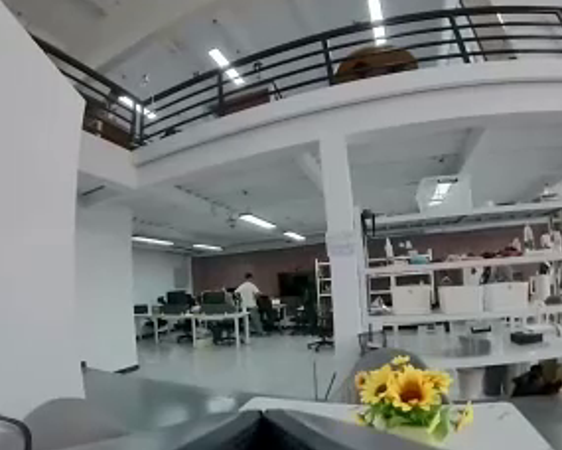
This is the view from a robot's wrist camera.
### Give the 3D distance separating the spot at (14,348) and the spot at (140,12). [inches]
The spot at (14,348) and the spot at (140,12) sit about 196.8 in from each other.

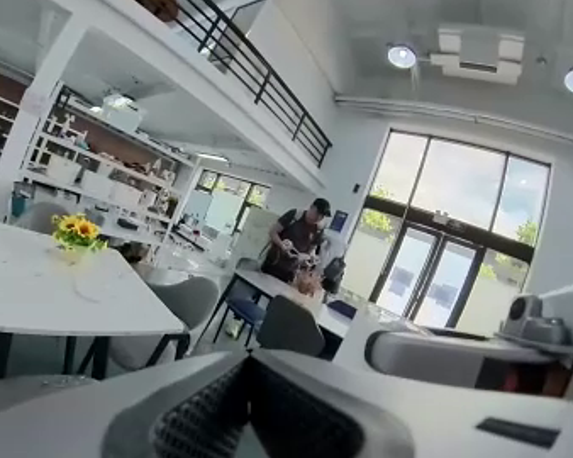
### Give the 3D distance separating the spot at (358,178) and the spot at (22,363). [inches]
The spot at (358,178) and the spot at (22,363) sit about 222.3 in from each other.

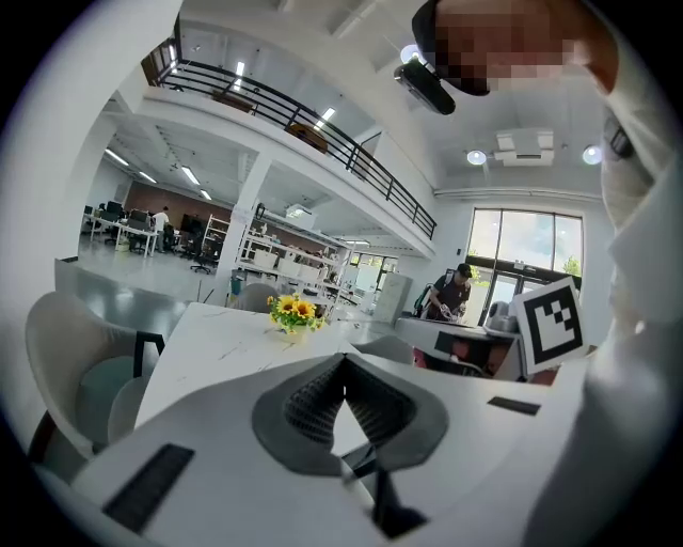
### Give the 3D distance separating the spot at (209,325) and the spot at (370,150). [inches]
The spot at (209,325) and the spot at (370,150) sit about 177.4 in from each other.

